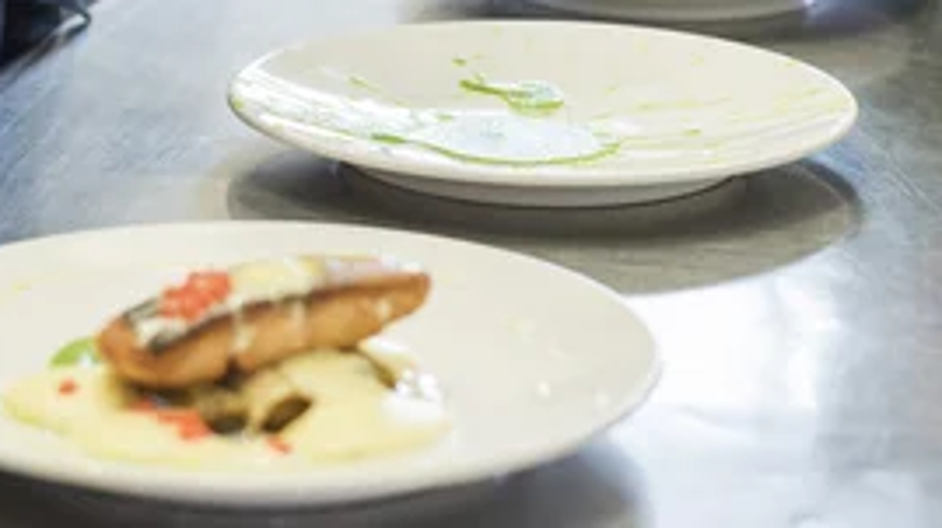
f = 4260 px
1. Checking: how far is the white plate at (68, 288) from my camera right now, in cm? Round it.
167
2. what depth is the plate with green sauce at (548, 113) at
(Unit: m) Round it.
1.94
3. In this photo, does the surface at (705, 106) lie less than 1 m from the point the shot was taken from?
no
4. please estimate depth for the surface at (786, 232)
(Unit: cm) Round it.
183
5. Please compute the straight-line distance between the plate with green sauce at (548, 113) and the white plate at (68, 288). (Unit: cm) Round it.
33
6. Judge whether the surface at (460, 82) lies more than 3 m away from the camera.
no
